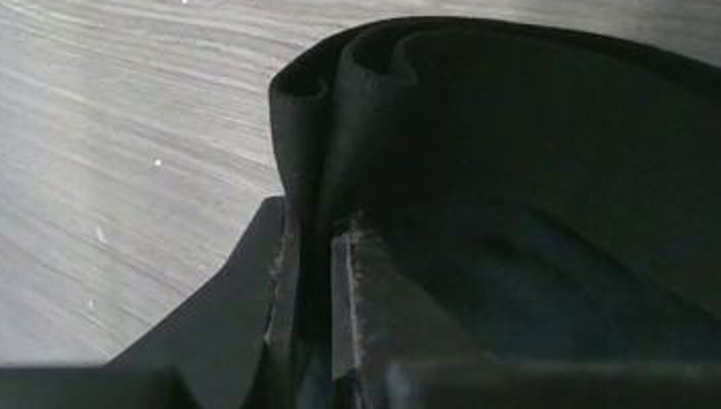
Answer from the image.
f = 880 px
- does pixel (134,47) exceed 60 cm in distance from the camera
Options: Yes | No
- No
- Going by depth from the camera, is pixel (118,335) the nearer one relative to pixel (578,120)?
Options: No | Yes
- No
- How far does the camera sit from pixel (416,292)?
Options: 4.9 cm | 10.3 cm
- 10.3 cm
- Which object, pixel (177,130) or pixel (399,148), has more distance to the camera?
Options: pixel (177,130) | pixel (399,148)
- pixel (177,130)
